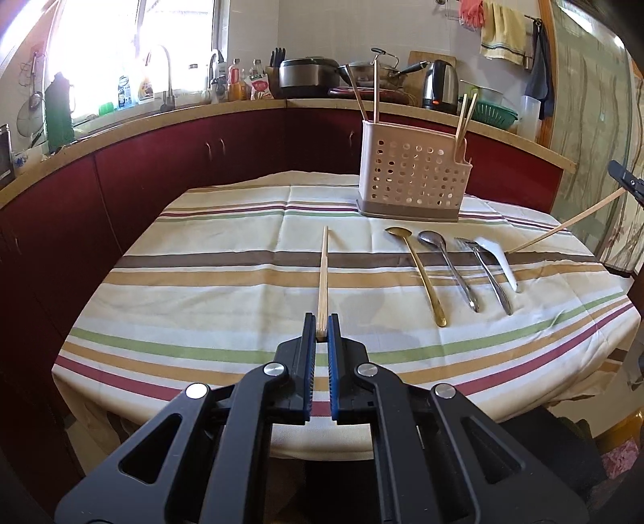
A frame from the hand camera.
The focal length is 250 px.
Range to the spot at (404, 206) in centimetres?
approximately 36.9 centimeters
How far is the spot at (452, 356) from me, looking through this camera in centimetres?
approximately 18.0 centimeters
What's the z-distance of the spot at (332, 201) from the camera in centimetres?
approximately 41.9 centimeters
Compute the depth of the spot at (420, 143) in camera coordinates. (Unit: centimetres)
approximately 30.4 centimeters
